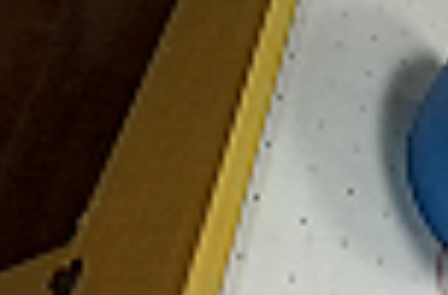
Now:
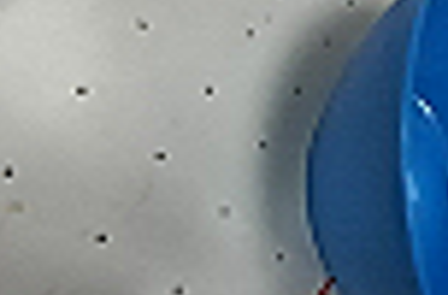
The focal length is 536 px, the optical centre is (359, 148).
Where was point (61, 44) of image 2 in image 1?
[294, 151]
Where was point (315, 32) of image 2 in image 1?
[390, 92]
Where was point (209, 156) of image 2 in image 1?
[368, 186]
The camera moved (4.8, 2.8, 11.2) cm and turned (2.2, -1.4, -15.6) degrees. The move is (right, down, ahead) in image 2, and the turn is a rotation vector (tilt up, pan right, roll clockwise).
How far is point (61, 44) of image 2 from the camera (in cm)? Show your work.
In image 1: (294, 151)
Lens distortion: small
Without the rotation = (294, 151) rotated by (-2.2, 1.4, 15.6) degrees = (306, 156)
Disparity in x = 306 - 61 = 245 px
Pixels from centre = 306 - 359 = -53 px
Depth = (focal length * move right - pixels from centre * move ahead) / disparity = (536 * 4.8 - (-53) * 11.2) / 245 = (2572.8 - (-593.6)) / 245 = 3166.4 / 245 = 12.9 cm
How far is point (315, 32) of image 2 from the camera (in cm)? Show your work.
In image 1: (390, 92)
Lens distortion: small
Without the rotation = (390, 92) rotated by (-2.2, 1.4, 15.6) degrees = (414, 125)
Disparity in x = 414 - 315 = 99 px
Pixels from centre = 414 - 359 = 55 px
Depth = (focal length * move right - pixels from centre * move ahead) / disparity = (536 * 4.8 - 55 * 11.2) / 99 = (2572.8 - 616) / 99 = 1956.8 / 99 = 19.8 cm
